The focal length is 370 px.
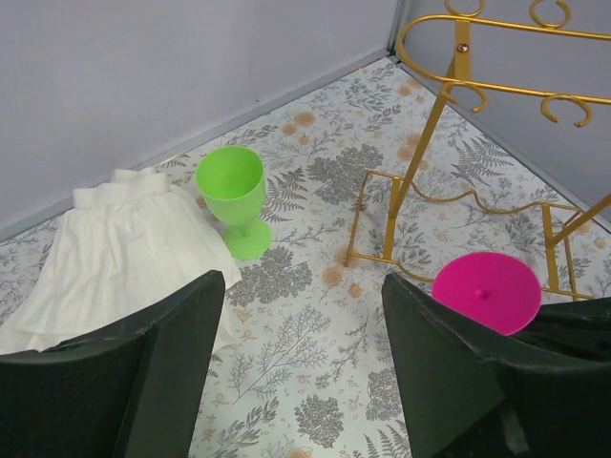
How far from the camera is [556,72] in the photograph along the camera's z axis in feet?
1.992

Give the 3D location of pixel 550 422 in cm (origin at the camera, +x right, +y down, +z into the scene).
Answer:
(3.5, 2.7, 5.2)

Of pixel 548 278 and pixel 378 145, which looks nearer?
pixel 548 278

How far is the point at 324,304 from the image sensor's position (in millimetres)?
535

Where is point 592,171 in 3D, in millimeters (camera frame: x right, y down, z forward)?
(492, -109, 634)

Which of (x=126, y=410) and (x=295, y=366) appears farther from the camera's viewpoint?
(x=295, y=366)

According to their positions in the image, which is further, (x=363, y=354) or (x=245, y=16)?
(x=245, y=16)

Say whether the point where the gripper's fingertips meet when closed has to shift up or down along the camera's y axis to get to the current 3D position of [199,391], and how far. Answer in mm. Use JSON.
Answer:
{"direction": "down", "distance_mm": 33}

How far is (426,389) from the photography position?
9.6 centimetres

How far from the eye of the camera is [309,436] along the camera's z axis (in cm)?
45.3

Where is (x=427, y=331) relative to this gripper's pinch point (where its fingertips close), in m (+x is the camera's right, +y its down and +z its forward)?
(0.034, 0.006, -0.054)

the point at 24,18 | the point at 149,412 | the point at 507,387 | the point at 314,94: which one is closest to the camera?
the point at 507,387

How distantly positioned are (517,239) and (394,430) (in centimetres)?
35.6

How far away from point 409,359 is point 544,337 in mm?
214

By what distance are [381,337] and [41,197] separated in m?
0.586

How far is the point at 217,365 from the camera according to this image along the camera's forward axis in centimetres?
49.2

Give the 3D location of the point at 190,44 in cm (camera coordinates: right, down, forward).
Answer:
(-18.1, -29.4, 56.9)

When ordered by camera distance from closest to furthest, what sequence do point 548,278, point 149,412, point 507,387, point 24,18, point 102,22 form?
1. point 507,387
2. point 149,412
3. point 24,18
4. point 102,22
5. point 548,278

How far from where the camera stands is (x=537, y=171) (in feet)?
2.187

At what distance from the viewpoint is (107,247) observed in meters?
0.524

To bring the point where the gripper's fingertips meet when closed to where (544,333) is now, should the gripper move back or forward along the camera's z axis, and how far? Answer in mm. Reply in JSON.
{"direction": "forward", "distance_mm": 119}

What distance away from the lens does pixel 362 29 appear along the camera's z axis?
0.772m

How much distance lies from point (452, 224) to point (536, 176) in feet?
0.657

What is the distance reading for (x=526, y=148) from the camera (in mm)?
698

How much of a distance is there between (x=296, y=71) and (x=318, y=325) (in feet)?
1.683

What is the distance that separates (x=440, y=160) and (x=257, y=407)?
509 millimetres

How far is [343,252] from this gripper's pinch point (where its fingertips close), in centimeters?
43.3
